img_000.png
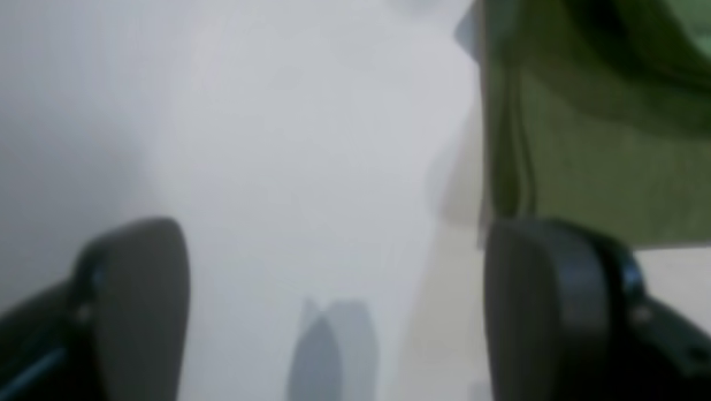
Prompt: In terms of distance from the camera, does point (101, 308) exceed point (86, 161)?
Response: no

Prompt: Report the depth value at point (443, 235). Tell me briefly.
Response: 7.2 inches or so.

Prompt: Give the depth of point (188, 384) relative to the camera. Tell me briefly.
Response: 7.1 inches.

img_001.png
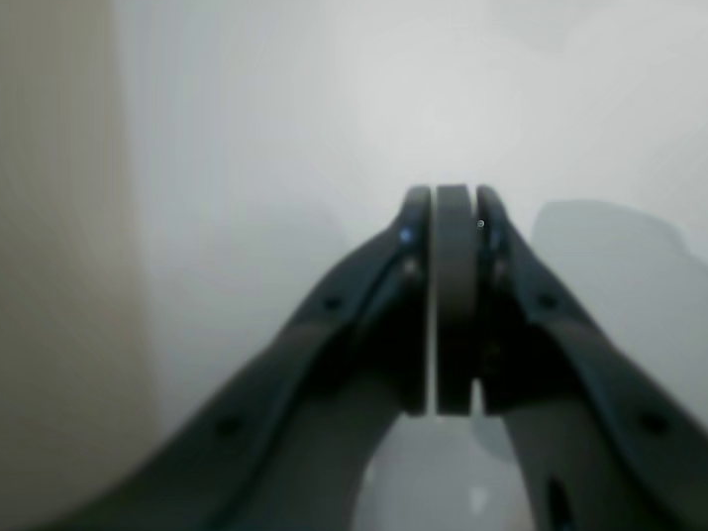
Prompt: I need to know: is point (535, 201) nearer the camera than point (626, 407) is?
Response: no

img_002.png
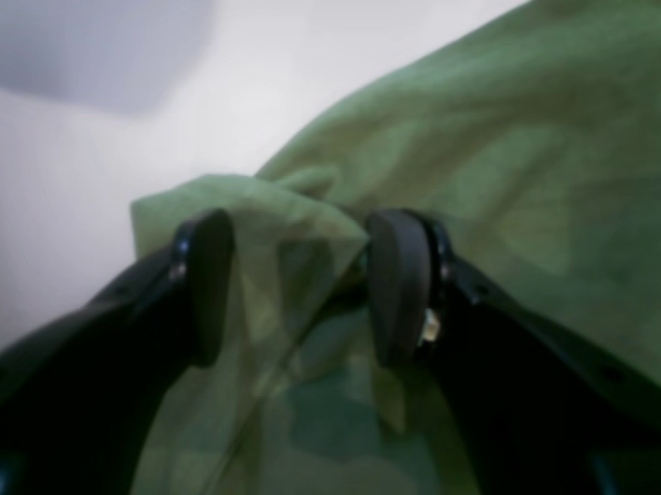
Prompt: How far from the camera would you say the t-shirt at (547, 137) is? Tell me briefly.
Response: About 4.4 inches from the camera.

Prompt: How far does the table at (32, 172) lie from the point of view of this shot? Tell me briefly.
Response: I'd estimate 5.9 inches.

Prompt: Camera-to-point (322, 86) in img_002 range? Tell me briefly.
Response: 4.5 inches, roughly.

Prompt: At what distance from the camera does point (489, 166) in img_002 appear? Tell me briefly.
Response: It's 4.4 inches away.

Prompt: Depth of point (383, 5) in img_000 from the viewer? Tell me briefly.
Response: 7.2 inches from the camera.

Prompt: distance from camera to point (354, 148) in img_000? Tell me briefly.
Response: About 7.2 inches from the camera.

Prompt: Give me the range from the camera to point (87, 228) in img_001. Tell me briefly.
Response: Its depth is about 9.1 inches.

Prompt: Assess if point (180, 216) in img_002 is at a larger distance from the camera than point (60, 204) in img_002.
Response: no

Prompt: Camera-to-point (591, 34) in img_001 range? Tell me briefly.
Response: Its depth is about 4.9 inches.

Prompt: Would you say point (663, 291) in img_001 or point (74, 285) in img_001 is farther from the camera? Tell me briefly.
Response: point (74, 285) in img_001

